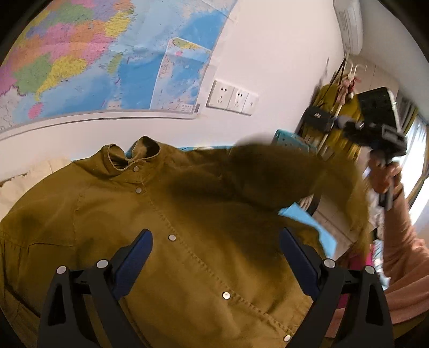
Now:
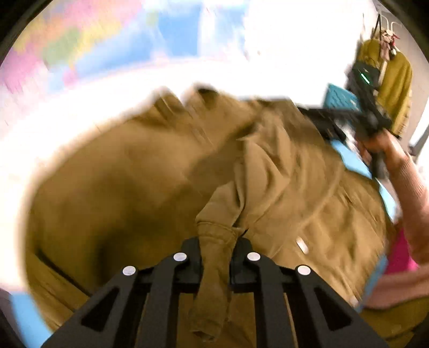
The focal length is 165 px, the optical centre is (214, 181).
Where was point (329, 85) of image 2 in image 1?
[279, 131]
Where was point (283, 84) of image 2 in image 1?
[231, 137]
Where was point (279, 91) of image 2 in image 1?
[227, 143]
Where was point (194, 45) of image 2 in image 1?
[149, 96]
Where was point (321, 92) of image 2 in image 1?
[271, 138]
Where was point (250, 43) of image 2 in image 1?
[203, 97]
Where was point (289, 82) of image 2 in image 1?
[238, 134]
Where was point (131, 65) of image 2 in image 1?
[88, 110]
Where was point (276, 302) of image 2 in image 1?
on the gripper
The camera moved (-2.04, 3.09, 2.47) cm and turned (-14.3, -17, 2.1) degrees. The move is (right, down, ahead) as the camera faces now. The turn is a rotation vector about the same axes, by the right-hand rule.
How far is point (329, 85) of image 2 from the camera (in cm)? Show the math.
Same point in image 1: (279, 131)
Lens distortion: too large to triangulate
Estimated depth ≈ 58.4 cm
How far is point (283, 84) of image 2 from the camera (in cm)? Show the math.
Same point in image 1: (231, 137)
Lens distortion: too large to triangulate
Estimated depth ≈ 46.6 cm
